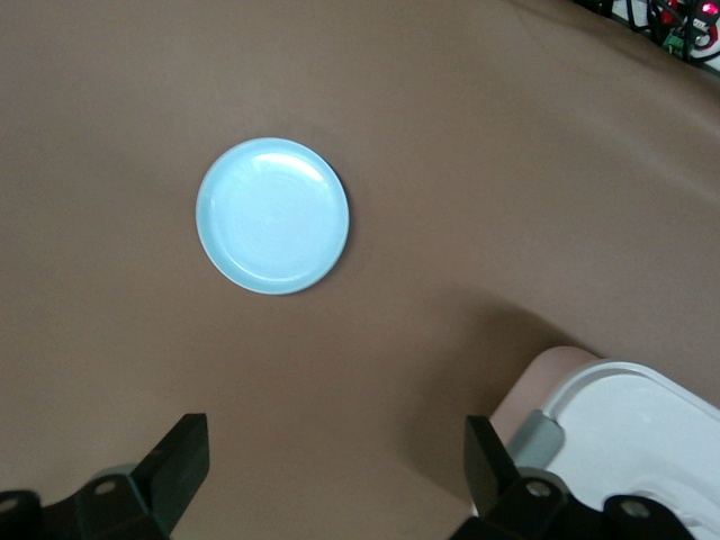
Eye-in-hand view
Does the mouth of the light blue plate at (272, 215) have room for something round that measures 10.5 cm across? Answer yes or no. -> Yes.
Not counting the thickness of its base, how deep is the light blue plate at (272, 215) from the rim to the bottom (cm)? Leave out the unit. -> 1.0
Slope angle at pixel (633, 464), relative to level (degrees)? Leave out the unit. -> 2
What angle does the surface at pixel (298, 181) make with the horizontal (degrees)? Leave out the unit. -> 5
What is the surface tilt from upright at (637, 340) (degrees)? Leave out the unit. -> 90
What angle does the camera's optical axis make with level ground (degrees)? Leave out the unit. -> 82
